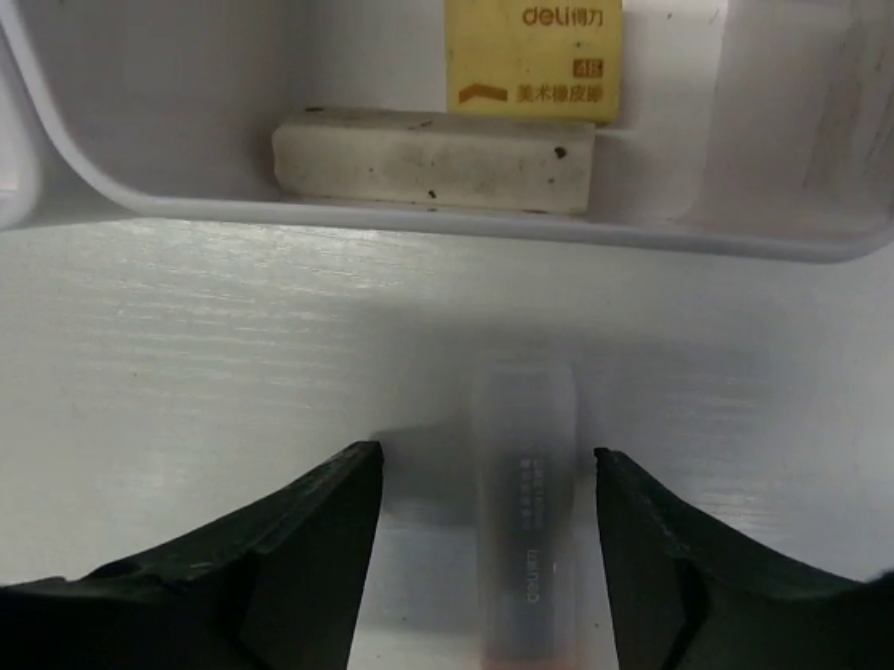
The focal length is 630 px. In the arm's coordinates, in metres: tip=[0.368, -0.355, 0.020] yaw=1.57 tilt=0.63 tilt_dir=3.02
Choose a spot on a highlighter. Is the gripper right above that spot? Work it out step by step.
Highlighter: at (526, 560)
Where the gripper would land: (484, 459)
Gap right in the picture: about 0.009 m
Gap up in the picture: about -0.021 m
Picture right, in the arm's axes = (cos(yaw), sin(yaw)) = (cos(1.57), sin(1.57)) = (0.001, 1.000)
Picture up, in the arm's axes = (-sin(yaw), cos(yaw)) = (-1.000, 0.001)
Move = gap right * picture right + gap up * picture up = 0.009 * (0.001, 1.000) + (-0.021) * (-1.000, 0.001) = (0.021, 0.009) m
New position = tip + move = (0.368, -0.355) + (0.021, 0.009) = (0.389, -0.346) m
Length of the move = sqrt(0.021^2 + 0.009^2) = 0.023 m
Lined up (within 0.02 m)? 0.023 >= 0.02, so no
